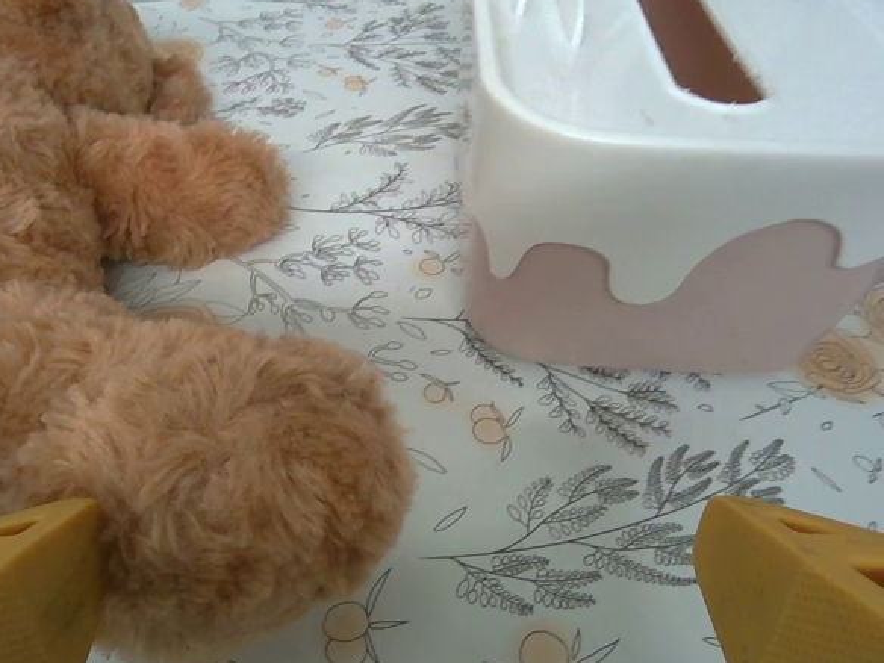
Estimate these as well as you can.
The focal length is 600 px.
The hand-frame displacement from the fingertips to the teddy bear at pixel column 242, row 457 is 1.0 inches to the left, 0.4 inches up and 0.1 inches forward.
